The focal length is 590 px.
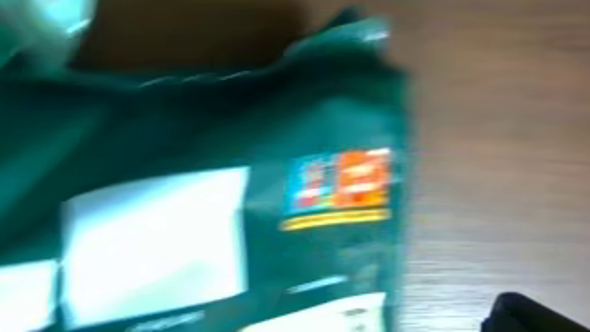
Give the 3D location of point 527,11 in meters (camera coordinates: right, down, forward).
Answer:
(0.120, -0.082, 0.327)

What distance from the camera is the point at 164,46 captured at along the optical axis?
0.256 metres

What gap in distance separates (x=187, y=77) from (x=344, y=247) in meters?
0.089

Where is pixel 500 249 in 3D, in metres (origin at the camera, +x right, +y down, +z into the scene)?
(0.111, 0.045, 0.353)

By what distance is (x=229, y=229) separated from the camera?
0.202m

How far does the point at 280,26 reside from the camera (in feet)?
0.904

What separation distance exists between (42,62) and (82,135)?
33 mm

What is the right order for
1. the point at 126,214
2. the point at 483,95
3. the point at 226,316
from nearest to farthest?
the point at 126,214, the point at 226,316, the point at 483,95

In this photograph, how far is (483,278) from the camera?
353mm

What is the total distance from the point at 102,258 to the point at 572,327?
0.427 ft

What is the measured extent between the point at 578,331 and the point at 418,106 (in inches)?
9.18

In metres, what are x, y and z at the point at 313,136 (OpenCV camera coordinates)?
(0.006, -0.011, 0.218)

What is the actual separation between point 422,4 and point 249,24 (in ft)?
0.298

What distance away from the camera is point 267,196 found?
0.211m

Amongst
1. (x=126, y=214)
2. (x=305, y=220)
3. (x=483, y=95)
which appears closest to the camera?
(x=126, y=214)

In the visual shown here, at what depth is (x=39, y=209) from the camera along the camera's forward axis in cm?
17.0

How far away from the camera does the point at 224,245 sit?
20.2cm

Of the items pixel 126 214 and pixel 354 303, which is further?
pixel 354 303

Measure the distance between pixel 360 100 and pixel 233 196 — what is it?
0.063 meters

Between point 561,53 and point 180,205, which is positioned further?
point 561,53

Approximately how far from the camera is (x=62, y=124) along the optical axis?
187mm

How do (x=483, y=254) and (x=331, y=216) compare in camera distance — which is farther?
(x=483, y=254)

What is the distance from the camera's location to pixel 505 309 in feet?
0.323
